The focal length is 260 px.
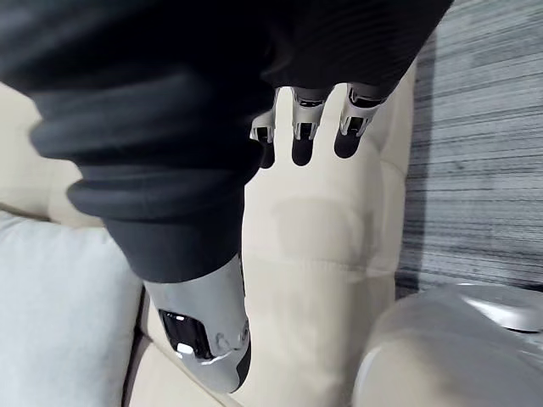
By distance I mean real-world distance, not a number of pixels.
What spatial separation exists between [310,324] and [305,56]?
1.036 feet

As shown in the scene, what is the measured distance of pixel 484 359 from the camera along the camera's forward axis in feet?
0.39

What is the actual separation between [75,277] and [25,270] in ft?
0.36

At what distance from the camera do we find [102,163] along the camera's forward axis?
5.4 cm

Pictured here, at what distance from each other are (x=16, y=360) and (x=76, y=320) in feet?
0.33

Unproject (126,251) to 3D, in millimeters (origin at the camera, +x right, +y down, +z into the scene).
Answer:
(-35, 10, 65)

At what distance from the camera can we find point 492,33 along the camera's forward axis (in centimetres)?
56.2

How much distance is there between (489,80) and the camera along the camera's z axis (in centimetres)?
54.7

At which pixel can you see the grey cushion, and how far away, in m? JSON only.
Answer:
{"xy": [58, 314], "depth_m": 0.472}

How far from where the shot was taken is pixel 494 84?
0.54 m

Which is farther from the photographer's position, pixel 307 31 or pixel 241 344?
pixel 241 344

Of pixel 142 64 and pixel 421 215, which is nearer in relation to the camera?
pixel 142 64

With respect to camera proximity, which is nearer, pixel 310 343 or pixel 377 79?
pixel 377 79

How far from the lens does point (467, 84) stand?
0.57 metres

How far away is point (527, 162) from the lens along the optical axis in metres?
0.48

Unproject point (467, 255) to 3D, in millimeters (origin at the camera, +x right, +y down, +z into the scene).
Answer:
(404, 84, 509)

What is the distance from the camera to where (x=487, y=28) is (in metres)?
0.57

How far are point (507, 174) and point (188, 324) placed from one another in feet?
2.17
